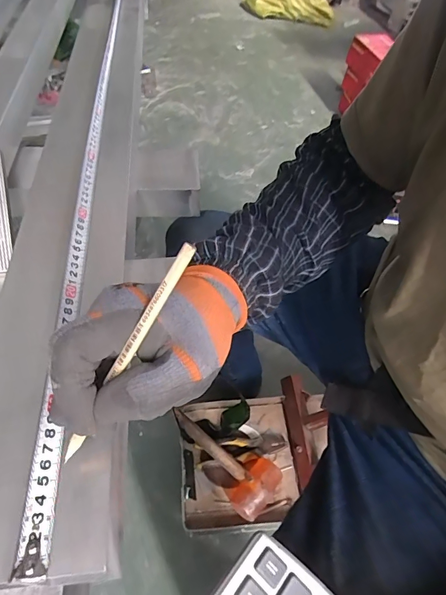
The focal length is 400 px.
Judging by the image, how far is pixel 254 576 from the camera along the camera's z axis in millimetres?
255

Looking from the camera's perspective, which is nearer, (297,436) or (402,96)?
(402,96)

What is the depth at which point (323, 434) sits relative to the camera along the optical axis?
81.2 centimetres

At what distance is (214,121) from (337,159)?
1.525 metres

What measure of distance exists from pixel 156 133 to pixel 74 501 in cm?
163.4

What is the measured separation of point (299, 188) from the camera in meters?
0.359

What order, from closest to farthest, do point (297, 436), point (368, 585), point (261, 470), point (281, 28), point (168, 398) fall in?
point (168, 398) < point (368, 585) < point (261, 470) < point (297, 436) < point (281, 28)

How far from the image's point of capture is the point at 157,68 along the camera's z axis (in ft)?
6.523

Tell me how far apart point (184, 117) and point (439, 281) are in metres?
1.697

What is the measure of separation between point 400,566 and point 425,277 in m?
0.249

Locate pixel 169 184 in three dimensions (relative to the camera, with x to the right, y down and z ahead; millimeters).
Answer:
(-74, -157, 549)

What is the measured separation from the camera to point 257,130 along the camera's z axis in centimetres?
173.6

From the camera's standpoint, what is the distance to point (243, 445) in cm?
80.4

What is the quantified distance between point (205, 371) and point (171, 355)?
0.073 ft

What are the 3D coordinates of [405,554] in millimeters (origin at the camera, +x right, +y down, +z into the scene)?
(160, 225, 347)

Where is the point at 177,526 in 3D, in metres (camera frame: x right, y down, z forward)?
(-0.093, 0.472, 0.814)

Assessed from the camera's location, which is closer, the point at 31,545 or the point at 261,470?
the point at 31,545

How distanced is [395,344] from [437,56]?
0.700 ft

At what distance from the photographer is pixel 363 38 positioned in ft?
5.347

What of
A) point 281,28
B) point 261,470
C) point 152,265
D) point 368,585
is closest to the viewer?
point 368,585

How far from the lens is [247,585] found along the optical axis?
251mm

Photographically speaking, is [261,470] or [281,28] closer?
[261,470]

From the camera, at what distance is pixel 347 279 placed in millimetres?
513
